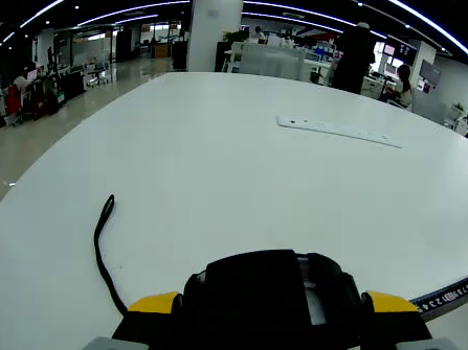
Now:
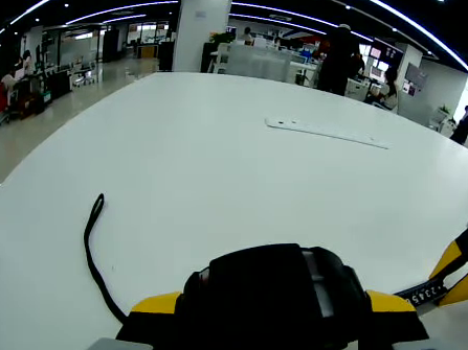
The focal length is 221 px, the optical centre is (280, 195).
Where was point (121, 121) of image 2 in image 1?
[133, 122]
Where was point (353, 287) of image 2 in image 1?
[349, 294]
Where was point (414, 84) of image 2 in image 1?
[428, 81]
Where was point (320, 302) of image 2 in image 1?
[311, 310]
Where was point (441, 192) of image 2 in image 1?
[455, 193]
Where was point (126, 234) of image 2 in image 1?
[135, 234]
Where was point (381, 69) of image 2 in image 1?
[395, 66]
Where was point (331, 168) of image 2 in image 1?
[343, 168]
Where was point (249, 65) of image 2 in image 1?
[263, 63]
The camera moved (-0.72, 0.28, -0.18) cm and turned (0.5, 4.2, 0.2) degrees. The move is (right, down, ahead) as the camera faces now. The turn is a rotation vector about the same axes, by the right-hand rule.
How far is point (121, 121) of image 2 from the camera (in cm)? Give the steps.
In image 1: (133, 122)
Lens distortion: too large to triangulate
Depth by eye ≈ 31.7 cm
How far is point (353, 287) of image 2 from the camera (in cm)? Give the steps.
In image 1: (349, 294)
Lens distortion: too large to triangulate
Depth by eye ≈ 8.1 cm
